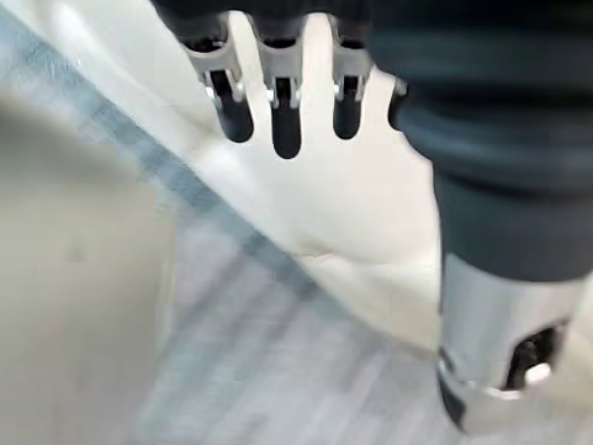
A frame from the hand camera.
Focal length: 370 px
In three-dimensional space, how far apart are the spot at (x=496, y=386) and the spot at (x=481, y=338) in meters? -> Around 0.014 m.
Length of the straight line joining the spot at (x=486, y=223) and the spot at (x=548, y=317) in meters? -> It comes to 0.023 m.
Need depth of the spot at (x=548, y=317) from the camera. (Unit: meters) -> The depth is 0.065 m.
